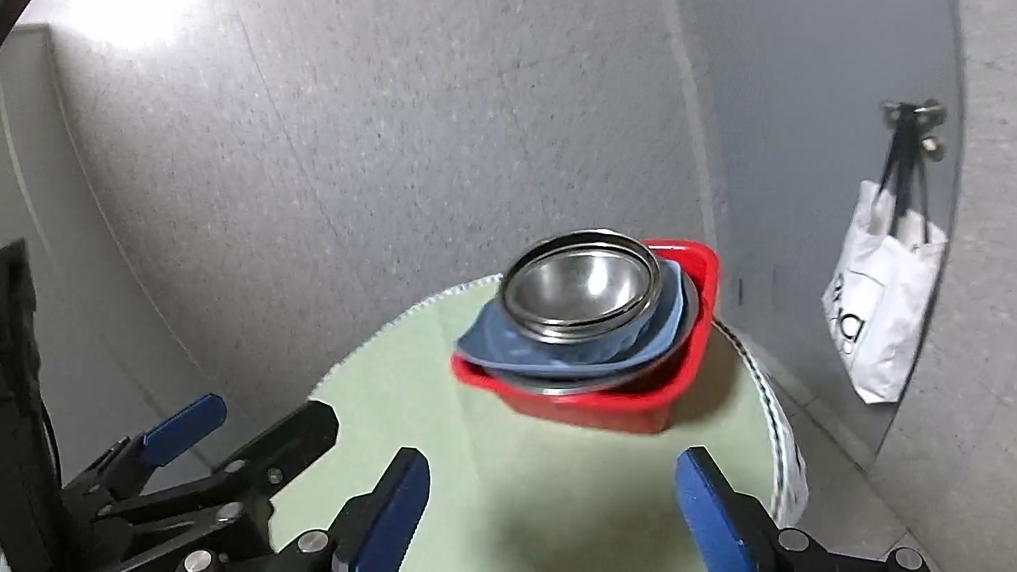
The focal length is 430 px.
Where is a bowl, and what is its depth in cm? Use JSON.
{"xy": [576, 286], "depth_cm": 37.8}
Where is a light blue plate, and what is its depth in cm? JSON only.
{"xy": [494, 345], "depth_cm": 37.0}
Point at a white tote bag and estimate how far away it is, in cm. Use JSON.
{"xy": [875, 298], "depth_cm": 70.3}
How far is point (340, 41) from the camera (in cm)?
81.7
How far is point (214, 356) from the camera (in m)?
1.15
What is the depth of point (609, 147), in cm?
123.1
